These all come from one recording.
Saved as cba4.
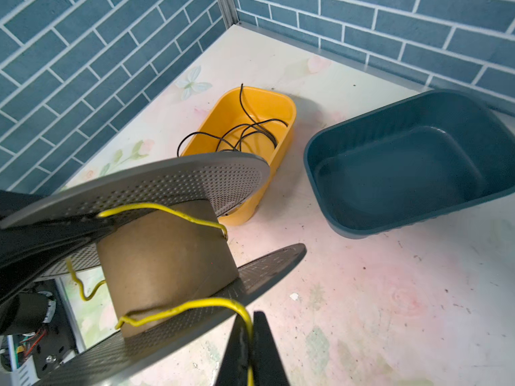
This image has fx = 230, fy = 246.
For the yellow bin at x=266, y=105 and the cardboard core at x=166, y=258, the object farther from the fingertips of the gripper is the yellow bin.
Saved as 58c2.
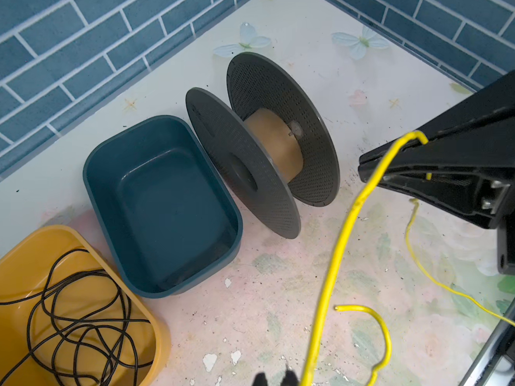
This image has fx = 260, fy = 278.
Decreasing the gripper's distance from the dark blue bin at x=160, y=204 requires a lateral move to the left.
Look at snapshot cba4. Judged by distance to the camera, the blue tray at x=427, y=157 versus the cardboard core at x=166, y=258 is farther.
